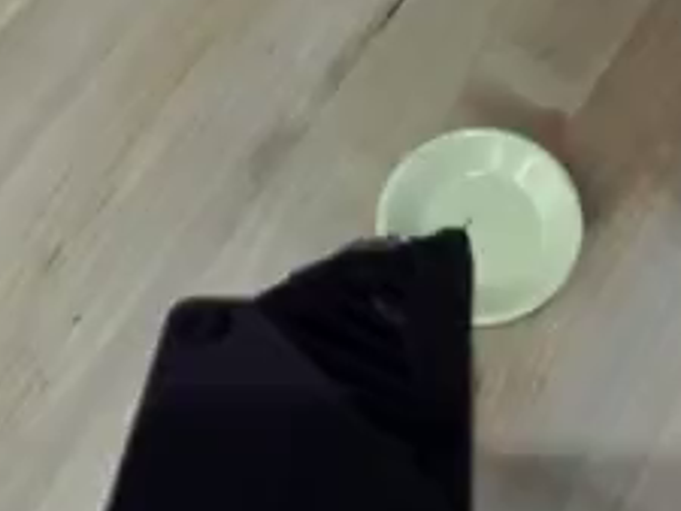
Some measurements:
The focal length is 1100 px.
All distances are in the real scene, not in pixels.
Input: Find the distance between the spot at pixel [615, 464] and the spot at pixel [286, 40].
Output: 0.218 metres
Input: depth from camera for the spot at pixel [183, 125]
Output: 0.461 metres
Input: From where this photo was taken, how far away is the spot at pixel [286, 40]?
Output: 0.466 metres
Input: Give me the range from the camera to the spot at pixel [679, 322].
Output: 0.412 metres
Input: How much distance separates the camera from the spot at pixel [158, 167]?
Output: 0.457 metres
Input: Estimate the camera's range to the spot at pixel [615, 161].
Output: 0.433 metres
